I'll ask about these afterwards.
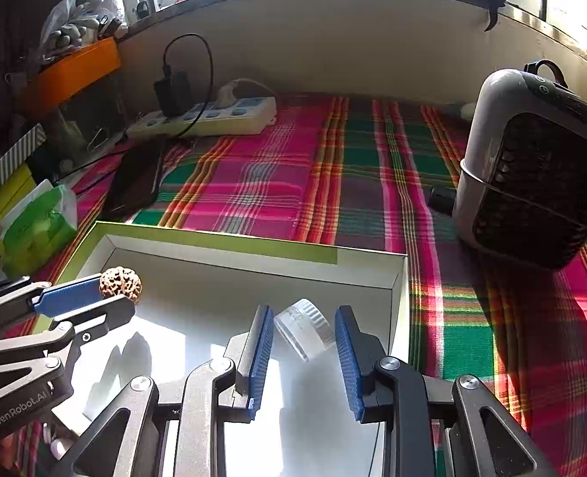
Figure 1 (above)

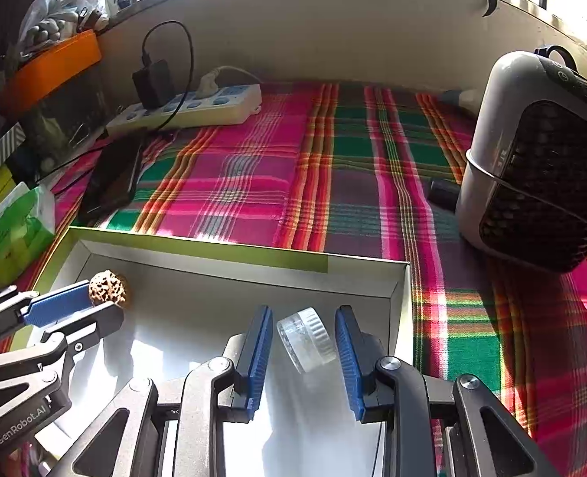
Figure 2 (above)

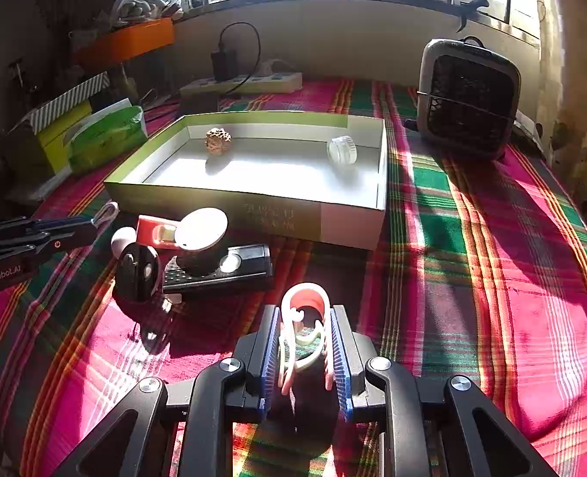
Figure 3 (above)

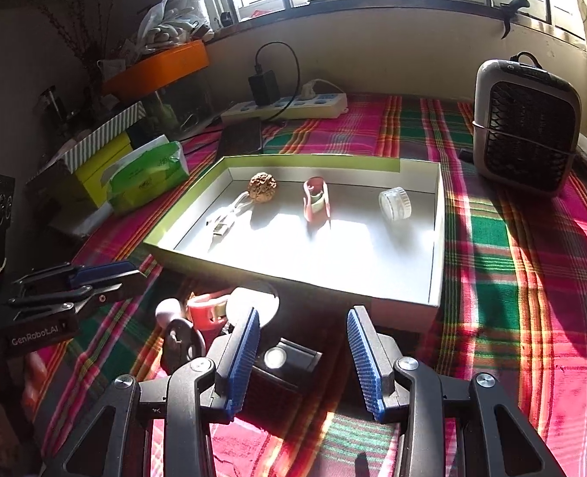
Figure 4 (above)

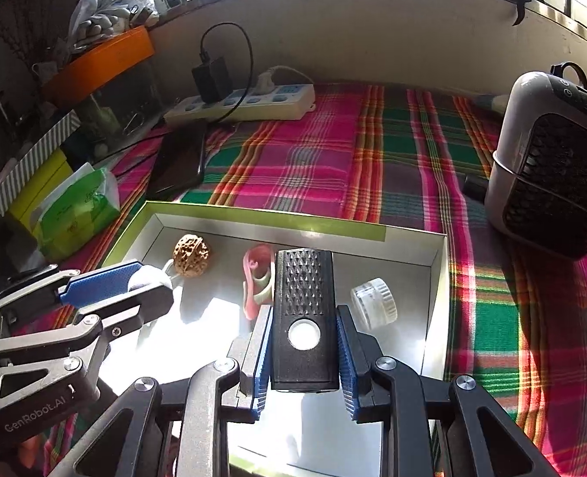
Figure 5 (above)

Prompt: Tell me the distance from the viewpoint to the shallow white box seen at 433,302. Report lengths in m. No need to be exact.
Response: 0.14 m

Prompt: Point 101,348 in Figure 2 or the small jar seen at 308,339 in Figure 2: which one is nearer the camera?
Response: The small jar seen at 308,339 in Figure 2

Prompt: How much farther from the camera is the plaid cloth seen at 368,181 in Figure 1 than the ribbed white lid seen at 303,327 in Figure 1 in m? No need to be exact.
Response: 0.12 m

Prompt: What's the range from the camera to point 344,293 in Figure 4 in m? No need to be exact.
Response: 0.14 m

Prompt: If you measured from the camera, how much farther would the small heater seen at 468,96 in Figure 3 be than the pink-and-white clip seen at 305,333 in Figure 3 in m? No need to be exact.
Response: 0.09 m

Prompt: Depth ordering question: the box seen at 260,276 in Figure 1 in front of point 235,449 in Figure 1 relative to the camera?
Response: No

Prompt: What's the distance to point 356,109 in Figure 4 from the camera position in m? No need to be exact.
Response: 0.43 m

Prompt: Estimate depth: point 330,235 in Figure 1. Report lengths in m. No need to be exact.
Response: 0.19 m

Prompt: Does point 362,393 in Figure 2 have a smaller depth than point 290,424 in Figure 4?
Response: Yes

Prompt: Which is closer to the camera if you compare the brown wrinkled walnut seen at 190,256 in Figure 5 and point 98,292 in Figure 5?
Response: Point 98,292 in Figure 5

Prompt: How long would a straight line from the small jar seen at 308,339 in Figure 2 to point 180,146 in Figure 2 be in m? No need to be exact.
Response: 0.26 m

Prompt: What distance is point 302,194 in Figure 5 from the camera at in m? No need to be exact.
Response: 0.23 m

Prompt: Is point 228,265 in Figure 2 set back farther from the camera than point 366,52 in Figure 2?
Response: No

